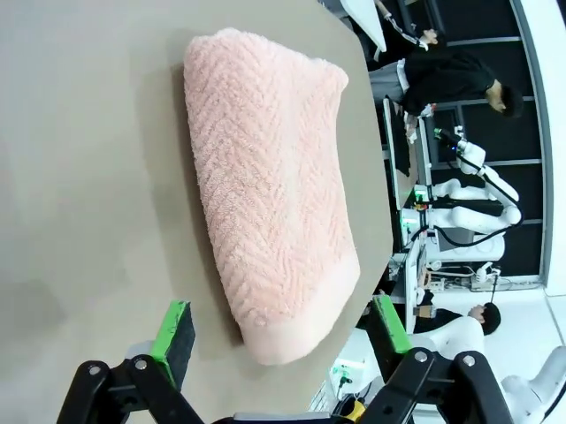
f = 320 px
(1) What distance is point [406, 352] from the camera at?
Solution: About 10.0 centimeters.
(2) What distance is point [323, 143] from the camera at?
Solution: About 30.1 centimeters.
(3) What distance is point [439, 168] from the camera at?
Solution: About 418.7 centimeters.
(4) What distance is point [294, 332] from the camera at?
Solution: About 23.1 centimeters.
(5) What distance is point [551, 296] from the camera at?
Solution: About 321.6 centimeters.
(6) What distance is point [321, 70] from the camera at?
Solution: About 27.7 centimeters.
